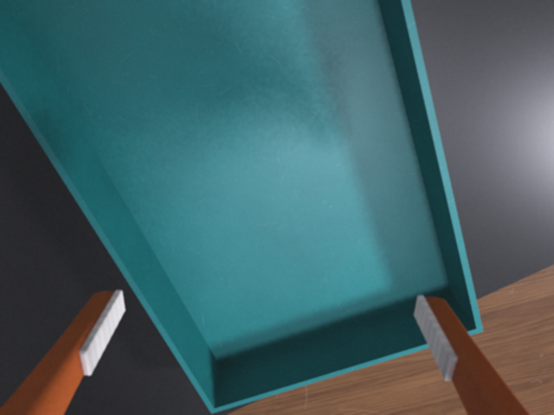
Question: The tray at 251,175, relative to the gripper: left side or right side?
Answer: Left.

Question: In the direction the gripper is pointing, how far off is the tray at 251,175? Roughly is fine. Say it as you would aloud.
Answer: Eleven centimetres.

Question: I need the approach-axis distance from the fingertips to point 61,78. Roughly is fine. Say it as you would aloud.
Answer: Ten centimetres.

Question: What lateral offset separates point 202,69 from the gripper's fingertips? Roughly is fine. Say it as you would aloud.
Answer: Three centimetres to the left.

Question: Measure the gap from the fingertips to point 527,314. Roughly is fine. Say it as you would aloud.
Answer: Twenty-two centimetres.

Question: For alignment with point 61,78, would you move the gripper left or right?
Answer: Left.

